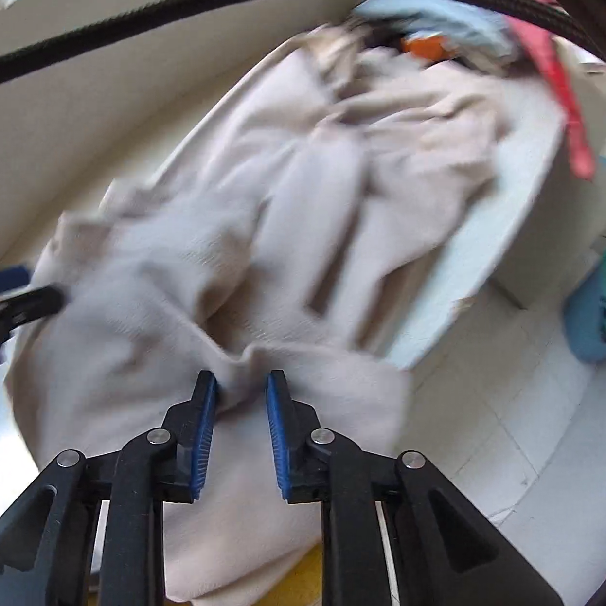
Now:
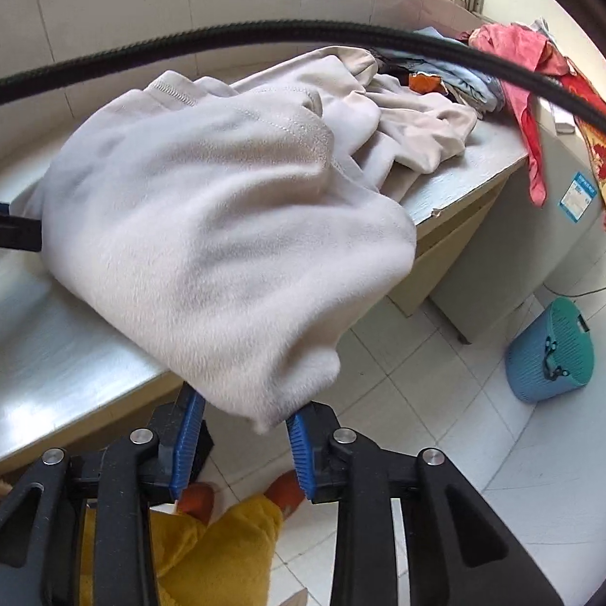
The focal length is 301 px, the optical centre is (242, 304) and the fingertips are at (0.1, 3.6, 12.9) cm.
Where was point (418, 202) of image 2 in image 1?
[435, 297]
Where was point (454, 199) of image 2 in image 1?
[483, 267]
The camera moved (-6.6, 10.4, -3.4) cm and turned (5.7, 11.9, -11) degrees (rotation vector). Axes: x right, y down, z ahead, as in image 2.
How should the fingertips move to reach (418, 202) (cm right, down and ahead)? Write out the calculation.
Same point in image 1: (435, 297)
Lens distortion: too large to triangulate
Depth: about 18.6 cm
Right of the camera: about 13.0 cm
Down from the camera: about -7.5 cm
Offset = (right, down, depth) - fingertips = (13.0, -7.5, 18.6) - (0.1, 3.6, 12.9) = (12.9, -11.1, 5.7) cm
Would closing now pinch that exact spot? no
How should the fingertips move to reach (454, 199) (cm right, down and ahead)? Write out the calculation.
Same point in image 1: (483, 267)
Lens distortion: too large to triangulate
Depth: about 19.0 cm
Right of the camera: about 17.3 cm
Down from the camera: about -8.6 cm
Offset = (right, down, depth) - fingertips = (17.3, -8.6, 19.0) - (0.1, 3.6, 12.9) = (17.2, -12.2, 6.1) cm
Would closing now pinch that exact spot? no
